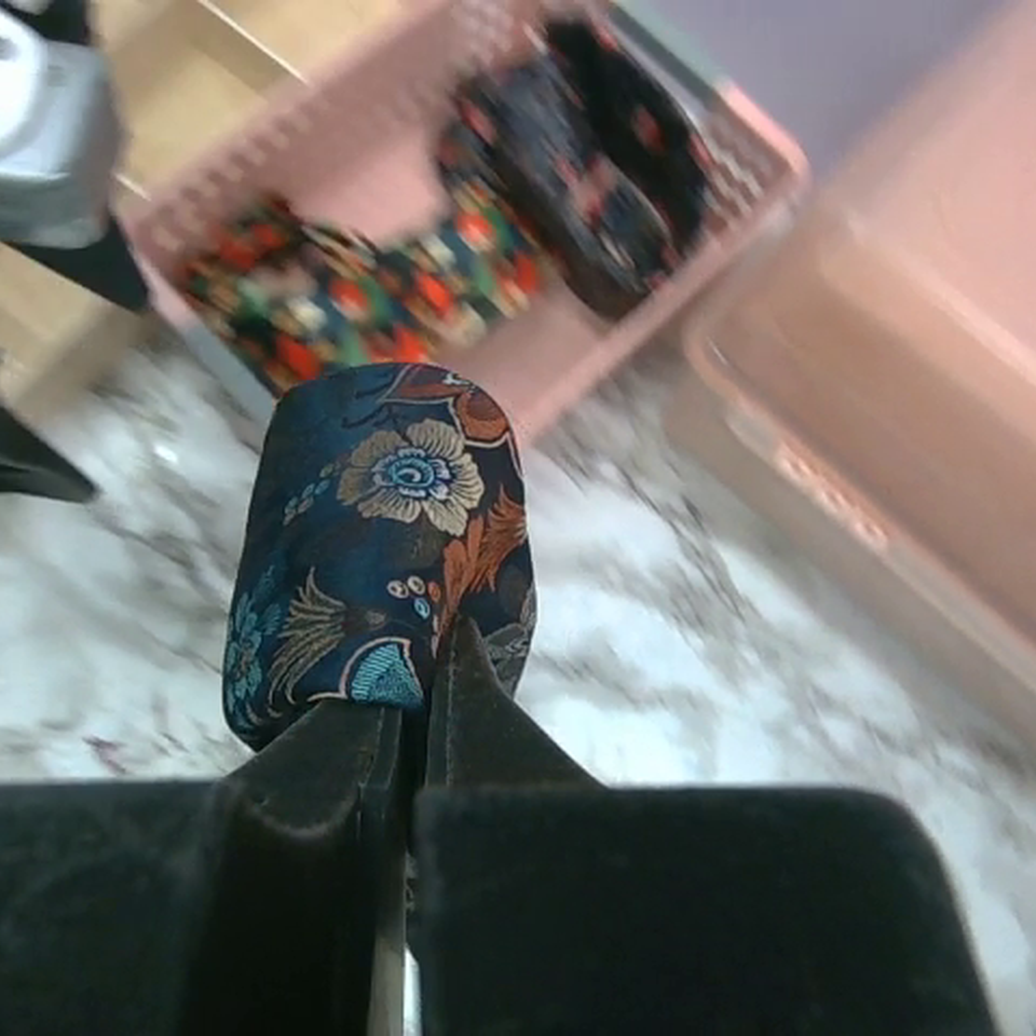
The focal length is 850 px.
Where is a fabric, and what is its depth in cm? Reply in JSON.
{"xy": [387, 534], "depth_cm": 12.1}
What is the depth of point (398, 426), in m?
0.136
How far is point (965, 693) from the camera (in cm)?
44.9
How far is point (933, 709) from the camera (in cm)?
45.3
